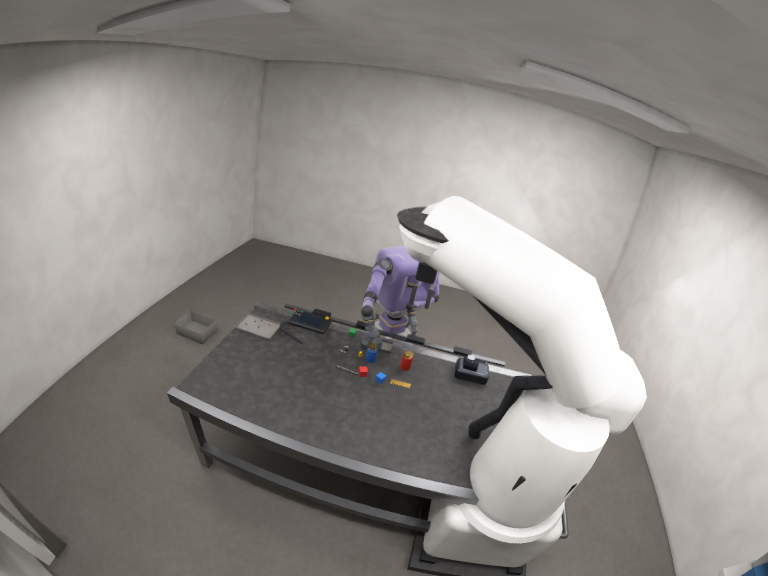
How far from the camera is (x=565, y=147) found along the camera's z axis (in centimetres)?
399.9

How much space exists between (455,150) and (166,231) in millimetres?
3795

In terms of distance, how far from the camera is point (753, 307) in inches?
68.41

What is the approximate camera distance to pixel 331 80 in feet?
14.094

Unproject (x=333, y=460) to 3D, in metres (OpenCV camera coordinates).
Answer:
(-0.257, 0.877, 1.637)

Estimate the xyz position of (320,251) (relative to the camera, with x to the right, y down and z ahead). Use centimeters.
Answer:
(-101.2, -58.1, 554.1)

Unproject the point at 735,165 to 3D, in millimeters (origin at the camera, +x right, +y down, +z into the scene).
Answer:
(3395, -1183, 2039)

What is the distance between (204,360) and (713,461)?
398.4cm

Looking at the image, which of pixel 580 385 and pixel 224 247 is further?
pixel 224 247

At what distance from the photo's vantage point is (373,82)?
13.790 ft

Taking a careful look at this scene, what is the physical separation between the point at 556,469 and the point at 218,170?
190.85 inches

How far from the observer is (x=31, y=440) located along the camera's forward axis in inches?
65.75

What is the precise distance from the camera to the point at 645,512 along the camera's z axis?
82.25 inches

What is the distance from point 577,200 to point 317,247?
3972mm

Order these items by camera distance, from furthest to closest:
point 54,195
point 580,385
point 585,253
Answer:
point 585,253 → point 54,195 → point 580,385

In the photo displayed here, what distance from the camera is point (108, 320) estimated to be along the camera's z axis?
9.619ft

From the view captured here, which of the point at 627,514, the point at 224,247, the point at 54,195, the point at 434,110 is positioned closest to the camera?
the point at 54,195

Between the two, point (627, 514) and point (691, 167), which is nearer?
point (627, 514)

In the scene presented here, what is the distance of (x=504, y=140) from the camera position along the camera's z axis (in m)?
4.175

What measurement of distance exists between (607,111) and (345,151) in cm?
343.7

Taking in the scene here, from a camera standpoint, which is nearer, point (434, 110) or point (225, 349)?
point (225, 349)

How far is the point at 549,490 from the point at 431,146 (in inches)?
166.55

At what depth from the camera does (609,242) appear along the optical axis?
14.373 ft
